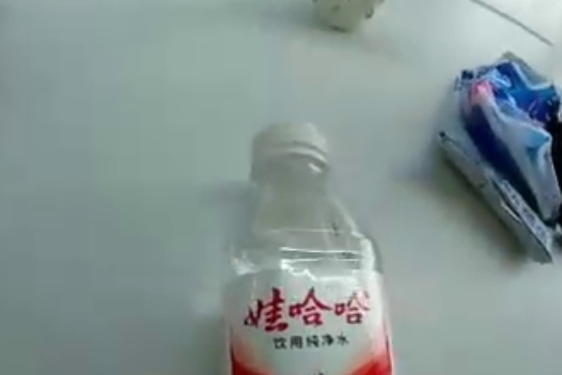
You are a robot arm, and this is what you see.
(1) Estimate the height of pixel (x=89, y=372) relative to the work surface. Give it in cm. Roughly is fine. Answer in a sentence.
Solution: Relative to the work surface, the height of pixel (x=89, y=372) is 0 centimeters.
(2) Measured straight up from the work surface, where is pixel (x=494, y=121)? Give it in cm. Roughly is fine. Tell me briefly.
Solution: Pixel (x=494, y=121) is 3 centimeters above the work surface.
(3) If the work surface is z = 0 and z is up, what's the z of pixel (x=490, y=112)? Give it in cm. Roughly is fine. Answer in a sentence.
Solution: Relative to the work surface, the height of pixel (x=490, y=112) is 3 centimeters.
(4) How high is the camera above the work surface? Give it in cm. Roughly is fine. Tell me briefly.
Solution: The lens's height over the work surface is 15 centimeters.
